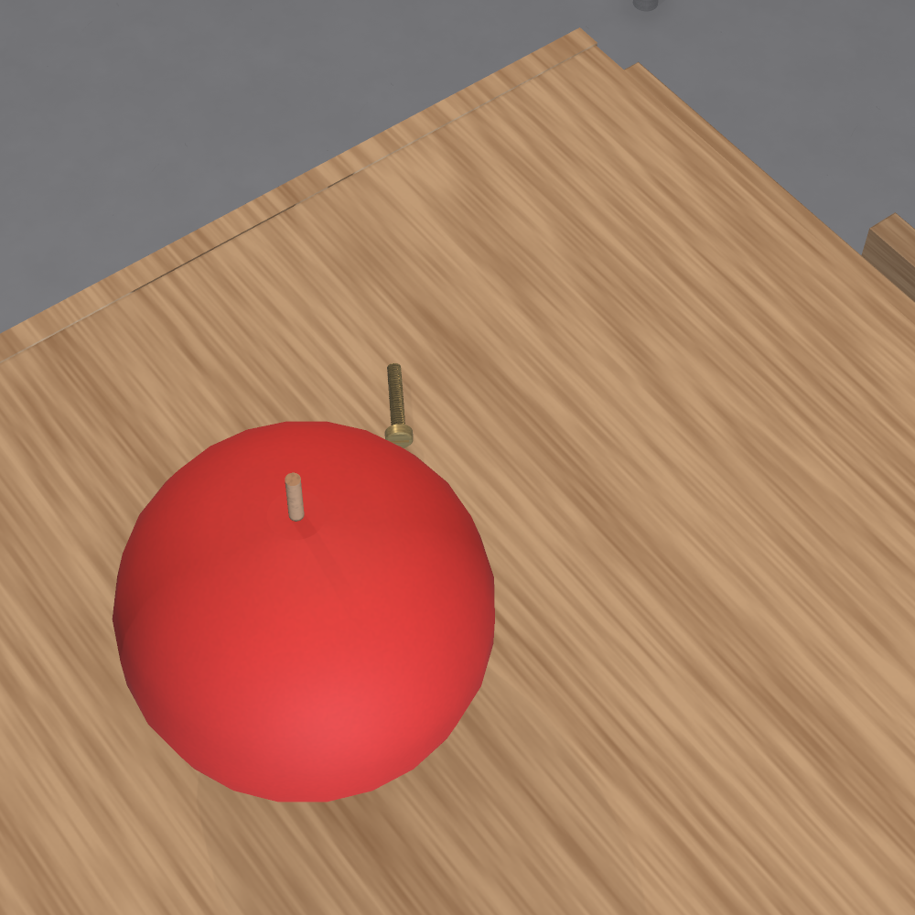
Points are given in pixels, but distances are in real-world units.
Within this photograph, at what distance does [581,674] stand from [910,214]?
63.88 inches

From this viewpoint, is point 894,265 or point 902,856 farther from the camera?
point 894,265

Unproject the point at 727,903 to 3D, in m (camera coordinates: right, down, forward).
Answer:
(0.047, 0.078, 0.324)

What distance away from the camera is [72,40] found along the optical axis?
6.595ft

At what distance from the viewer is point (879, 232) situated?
613 millimetres

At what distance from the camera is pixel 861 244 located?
186.0 centimetres

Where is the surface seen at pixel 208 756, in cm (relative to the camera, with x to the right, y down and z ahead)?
(-4.1, 4.9, 30.2)

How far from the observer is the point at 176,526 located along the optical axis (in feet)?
0.987

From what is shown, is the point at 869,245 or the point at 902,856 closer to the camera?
the point at 902,856

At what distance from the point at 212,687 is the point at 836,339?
0.170m

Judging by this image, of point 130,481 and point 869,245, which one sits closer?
point 130,481

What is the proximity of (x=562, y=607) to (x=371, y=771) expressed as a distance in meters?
0.067

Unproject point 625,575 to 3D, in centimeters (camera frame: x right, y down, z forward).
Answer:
(3.3, 2.3, 36.2)

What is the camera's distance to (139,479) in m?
0.373

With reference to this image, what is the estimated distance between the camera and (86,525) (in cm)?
36.6

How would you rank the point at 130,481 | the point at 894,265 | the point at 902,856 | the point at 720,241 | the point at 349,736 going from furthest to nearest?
the point at 894,265 → the point at 720,241 → the point at 130,481 → the point at 902,856 → the point at 349,736

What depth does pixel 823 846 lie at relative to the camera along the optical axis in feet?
1.084

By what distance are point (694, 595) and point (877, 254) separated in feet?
0.956

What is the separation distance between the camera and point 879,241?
614mm

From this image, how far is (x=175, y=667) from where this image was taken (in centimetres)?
29.6

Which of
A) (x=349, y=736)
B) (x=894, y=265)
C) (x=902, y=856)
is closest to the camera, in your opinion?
(x=349, y=736)

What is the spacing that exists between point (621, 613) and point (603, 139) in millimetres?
126

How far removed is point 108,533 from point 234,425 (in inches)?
1.38
